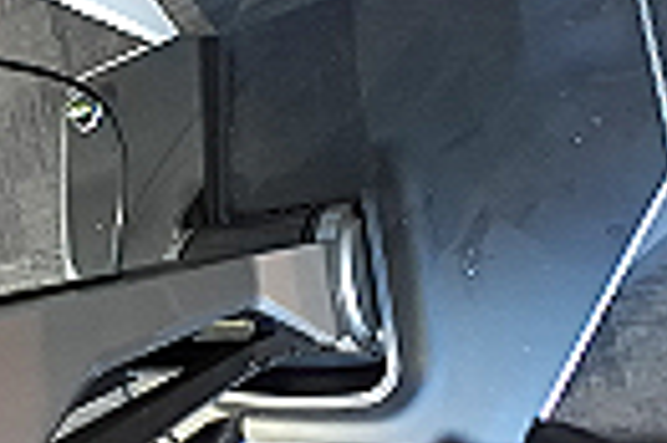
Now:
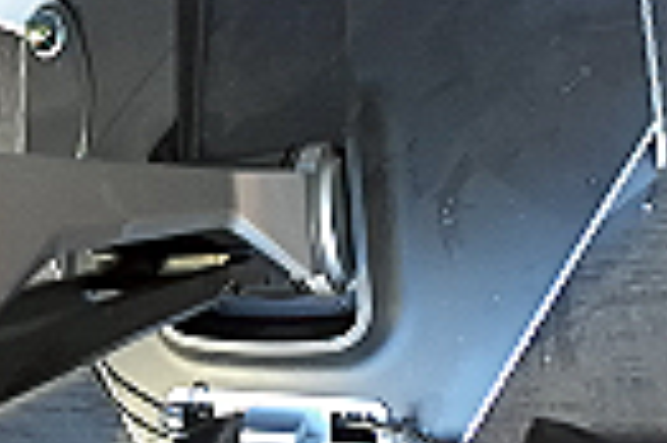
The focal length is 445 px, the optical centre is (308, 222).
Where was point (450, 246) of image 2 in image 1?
[475, 297]
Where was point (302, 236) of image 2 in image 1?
[326, 305]
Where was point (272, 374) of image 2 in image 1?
[308, 427]
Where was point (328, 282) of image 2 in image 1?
[354, 342]
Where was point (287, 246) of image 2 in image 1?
[312, 317]
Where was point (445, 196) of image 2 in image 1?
[466, 247]
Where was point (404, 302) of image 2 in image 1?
[433, 354]
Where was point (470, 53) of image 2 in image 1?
[481, 108]
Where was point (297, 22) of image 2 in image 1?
[313, 83]
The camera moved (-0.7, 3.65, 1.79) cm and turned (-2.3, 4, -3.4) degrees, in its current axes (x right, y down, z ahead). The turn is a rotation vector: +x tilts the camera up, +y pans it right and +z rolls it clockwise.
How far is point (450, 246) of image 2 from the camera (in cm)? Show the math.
Same point in image 1: (475, 297)
Lens distortion: small
Corrected for the turn = (475, 297) rotated by (2.3, -4, 3.4) degrees = (435, 286)
Disparity in y = 286 − 246 = 40 px
Pixels from centre = 286 − 222 = 64 px
Depth = (focal length × move down − pixels from centre × move ahead) ÷ disparity = (445 × 3.65 − 64 × 1.79) ÷ 40 = (1624.25 − 114.56) ÷ 40 = 1509.69 ÷ 40 = 37.7 cm
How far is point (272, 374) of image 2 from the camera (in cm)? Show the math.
Same point in image 1: (308, 427)
Lens distortion: small
Corrected for the turn = (308, 427) rotated by (2.3, -4, 3.4) degrees = (266, 405)
Disparity in y = 405 − 374 = 31 px
Pixels from centre = 405 − 222 = 183 px
Depth = (focal length × move down − pixels from centre × move ahead) ÷ disparity = (445 × 3.65 − 183 × 1.79) ÷ 31 = (1624.25 − 327.57) ÷ 31 = 1296.68 ÷ 31 = 41.8 cm
